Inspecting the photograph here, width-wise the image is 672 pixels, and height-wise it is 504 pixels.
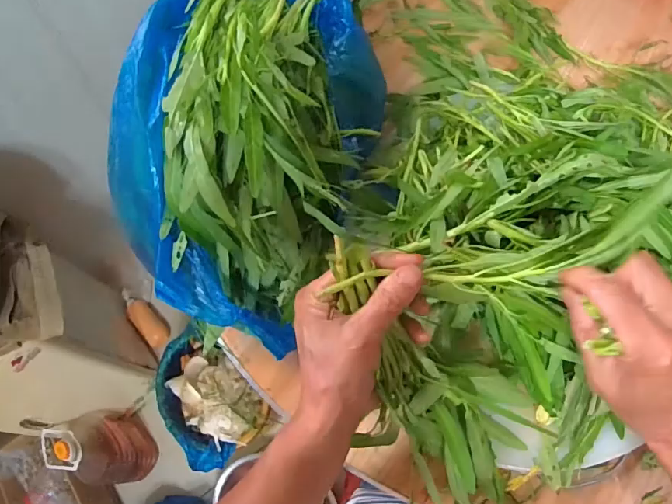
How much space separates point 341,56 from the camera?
0.45 metres

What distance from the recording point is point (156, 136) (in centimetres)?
41.0

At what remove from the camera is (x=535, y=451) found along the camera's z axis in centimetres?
37.5

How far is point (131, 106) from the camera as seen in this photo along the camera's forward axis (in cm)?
41.1

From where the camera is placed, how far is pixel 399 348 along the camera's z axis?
339 mm

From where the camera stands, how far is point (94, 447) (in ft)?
3.08

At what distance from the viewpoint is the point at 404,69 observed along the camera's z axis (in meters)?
0.59

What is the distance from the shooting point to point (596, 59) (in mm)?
549

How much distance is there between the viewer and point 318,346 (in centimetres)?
32.5
